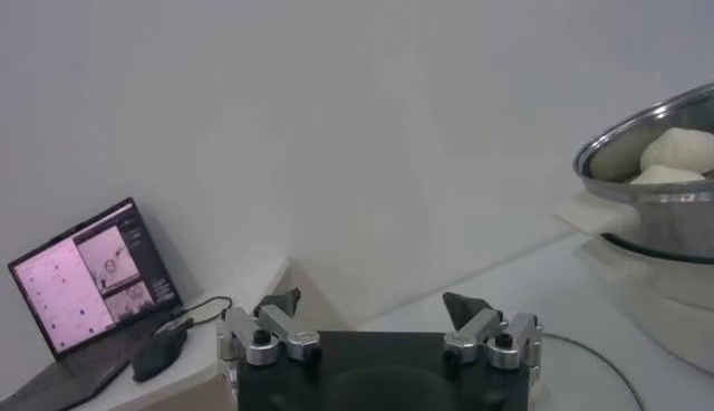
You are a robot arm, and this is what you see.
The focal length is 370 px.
Depth ordering question: the point at (305, 309) in front of the point at (578, 127) relative to the camera?
A. Yes
B. No
B.
what depth is the point at (86, 98) at
A. 716 mm
B. 410 mm
A.
Depth reading at the point at (107, 269)?
A. 774 mm
B. 385 mm
C. 191 mm
D. 1557 mm
A.
How far is it from the point at (662, 34) over to the point at (578, 127)?
A. 18 mm
B. 39 mm
C. 84 mm
D. 184 mm
D.
How much further from the camera does the point at (63, 214) appear to be than the point at (662, 34)?
A. 754 mm
B. 198 mm
C. 386 mm
B.
